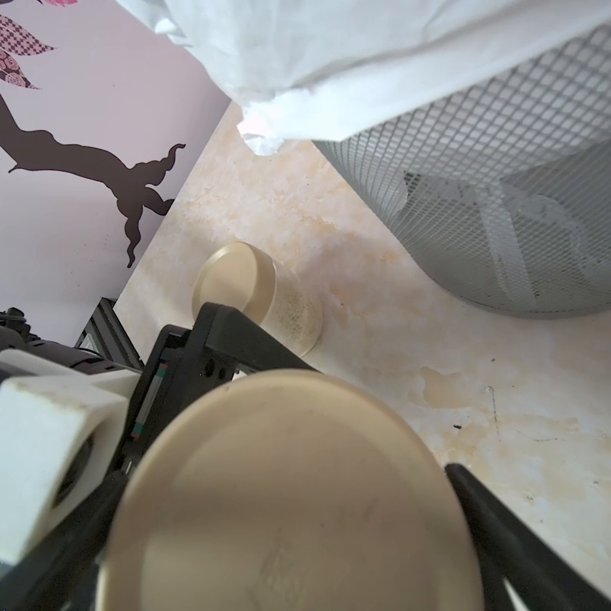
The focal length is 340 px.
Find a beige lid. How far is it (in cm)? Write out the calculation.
Position in the image: (289, 503)
Endpoints: (125, 490), (452, 490)
Span in pixels = 452 - 125 = 327 px
Physical span: about 8.0 cm
Distance from the camera = focal length * physical span / span in pixels = 340 * 8.0 / 327 = 8.3 cm
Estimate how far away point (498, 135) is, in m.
0.106
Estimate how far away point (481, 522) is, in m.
0.077
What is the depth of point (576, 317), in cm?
23.9
